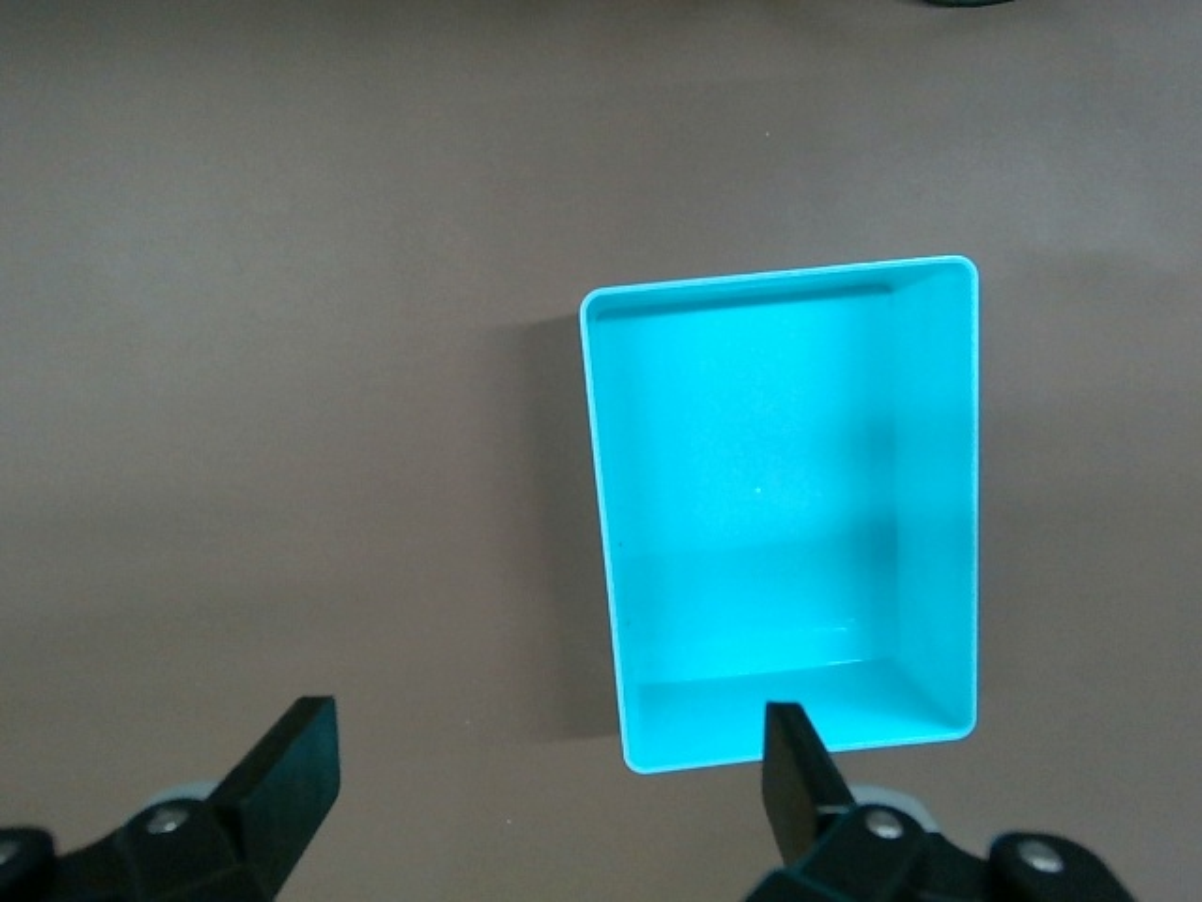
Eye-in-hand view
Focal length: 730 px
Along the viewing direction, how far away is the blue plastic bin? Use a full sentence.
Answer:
The blue plastic bin lies at roughly 550mm from the camera.
